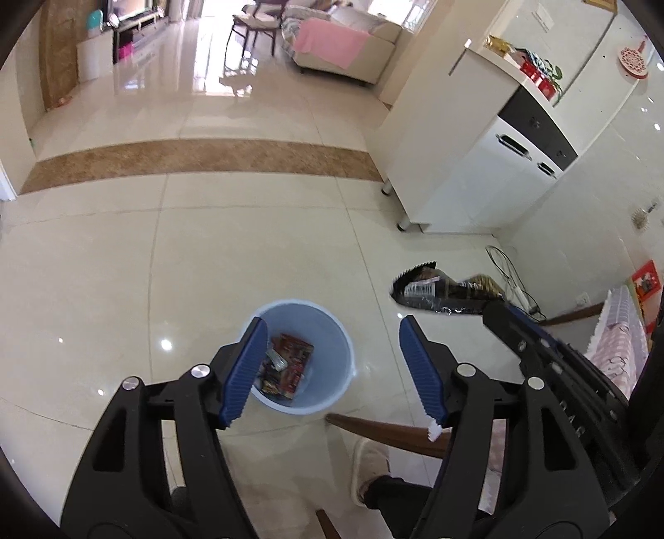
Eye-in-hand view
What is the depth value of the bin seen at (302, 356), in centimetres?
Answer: 67.4
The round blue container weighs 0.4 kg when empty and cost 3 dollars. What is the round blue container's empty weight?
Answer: 0.4 kg
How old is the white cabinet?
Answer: I can't tell the cabinet's age from the photo.
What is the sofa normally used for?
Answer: It is normally used for sitting or lounging on.
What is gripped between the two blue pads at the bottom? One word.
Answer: Nothing
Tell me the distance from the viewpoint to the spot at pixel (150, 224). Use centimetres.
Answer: 75.5
